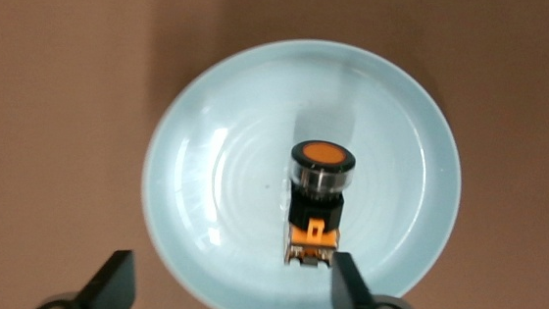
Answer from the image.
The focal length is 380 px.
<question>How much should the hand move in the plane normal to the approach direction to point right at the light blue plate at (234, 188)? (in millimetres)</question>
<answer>The gripper should go 4 mm to the left and 22 mm up.</answer>
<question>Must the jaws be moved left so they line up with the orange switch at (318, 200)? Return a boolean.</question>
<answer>false</answer>
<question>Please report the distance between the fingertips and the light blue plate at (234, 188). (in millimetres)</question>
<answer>About 77 mm.</answer>
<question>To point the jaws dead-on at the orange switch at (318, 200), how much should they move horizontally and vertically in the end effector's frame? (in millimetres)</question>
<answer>The sideways and vertical offset from the gripper's axis to the orange switch at (318, 200) is 42 mm to the right and 24 mm up.</answer>
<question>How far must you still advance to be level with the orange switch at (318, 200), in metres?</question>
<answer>About 0.037 m, forward only.</answer>
